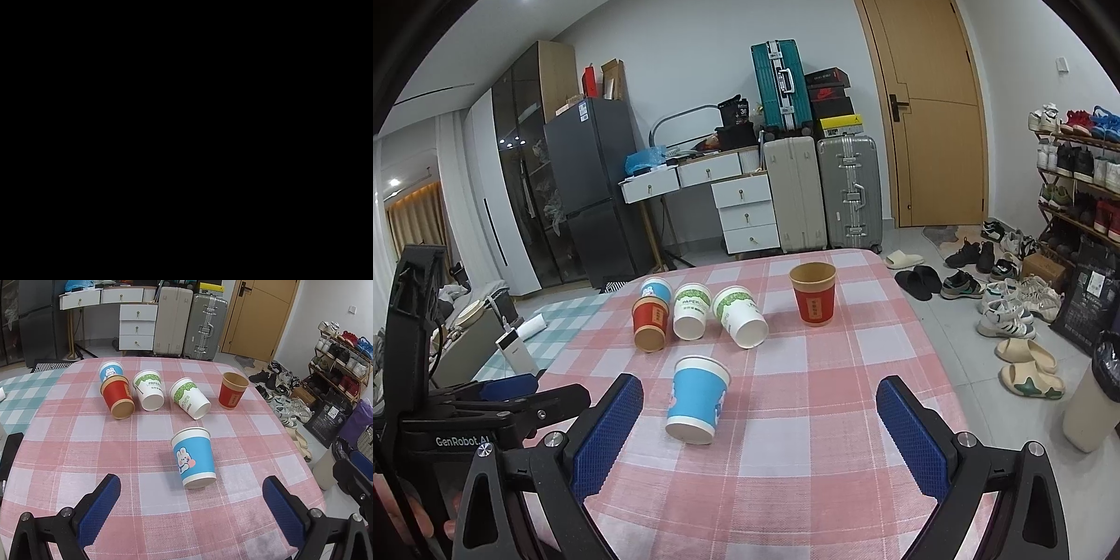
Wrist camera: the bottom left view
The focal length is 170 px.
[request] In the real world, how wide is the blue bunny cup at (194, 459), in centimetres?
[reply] 5.9
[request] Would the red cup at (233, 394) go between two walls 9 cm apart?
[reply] yes
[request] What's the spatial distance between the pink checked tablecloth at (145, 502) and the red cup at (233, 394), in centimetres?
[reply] 32.5
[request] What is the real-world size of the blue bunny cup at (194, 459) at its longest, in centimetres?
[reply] 10.0
